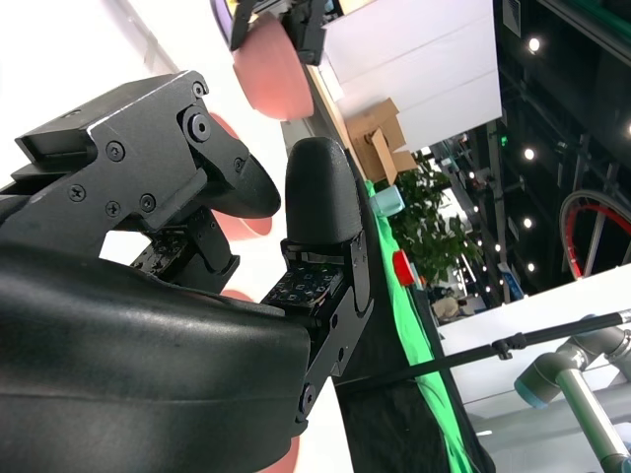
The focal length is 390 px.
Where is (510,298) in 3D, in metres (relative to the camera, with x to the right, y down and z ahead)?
(2.276, 0.700, 4.579)

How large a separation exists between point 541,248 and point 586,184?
1.035m

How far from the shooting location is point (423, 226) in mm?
3721

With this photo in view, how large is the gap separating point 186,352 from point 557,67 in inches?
165.78

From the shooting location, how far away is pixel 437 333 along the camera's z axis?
1.357m

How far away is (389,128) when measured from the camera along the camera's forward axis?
2215 mm

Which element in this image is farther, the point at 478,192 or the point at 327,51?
the point at 478,192

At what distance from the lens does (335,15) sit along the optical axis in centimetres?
209.2

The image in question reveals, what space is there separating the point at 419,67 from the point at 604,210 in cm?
269.3

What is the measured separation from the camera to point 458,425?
39.76 inches

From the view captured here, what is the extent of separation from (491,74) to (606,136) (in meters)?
1.734

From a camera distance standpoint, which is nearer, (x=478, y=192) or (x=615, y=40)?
(x=615, y=40)

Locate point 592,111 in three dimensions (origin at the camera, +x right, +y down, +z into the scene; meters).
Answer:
(2.317, -1.078, 3.247)

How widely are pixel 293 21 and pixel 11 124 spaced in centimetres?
28.1

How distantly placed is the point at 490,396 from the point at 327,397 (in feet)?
5.841

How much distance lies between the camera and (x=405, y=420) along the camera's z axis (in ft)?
2.653

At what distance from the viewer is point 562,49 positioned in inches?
127.13

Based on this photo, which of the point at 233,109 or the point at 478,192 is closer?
the point at 233,109

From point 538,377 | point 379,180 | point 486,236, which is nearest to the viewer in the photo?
point 538,377

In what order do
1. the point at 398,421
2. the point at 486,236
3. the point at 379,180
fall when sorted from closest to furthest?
the point at 398,421 → the point at 379,180 → the point at 486,236

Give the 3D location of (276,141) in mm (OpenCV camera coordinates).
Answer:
(-82, -193, 767)

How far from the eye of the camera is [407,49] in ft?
6.684

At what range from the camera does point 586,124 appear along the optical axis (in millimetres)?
3366
